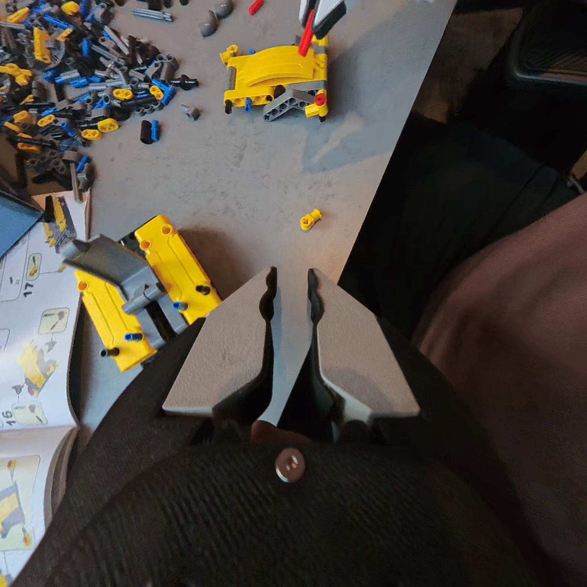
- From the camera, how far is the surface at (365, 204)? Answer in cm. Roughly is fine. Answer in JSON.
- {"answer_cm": 18}
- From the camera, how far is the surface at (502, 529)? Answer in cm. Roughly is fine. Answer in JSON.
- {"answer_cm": 4}
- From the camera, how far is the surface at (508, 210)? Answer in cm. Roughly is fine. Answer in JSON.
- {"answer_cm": 25}
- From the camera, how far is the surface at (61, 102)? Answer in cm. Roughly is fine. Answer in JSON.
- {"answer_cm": 21}
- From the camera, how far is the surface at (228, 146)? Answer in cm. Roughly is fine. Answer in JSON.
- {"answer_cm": 20}
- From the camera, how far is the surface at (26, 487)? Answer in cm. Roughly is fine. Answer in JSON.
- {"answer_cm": 15}
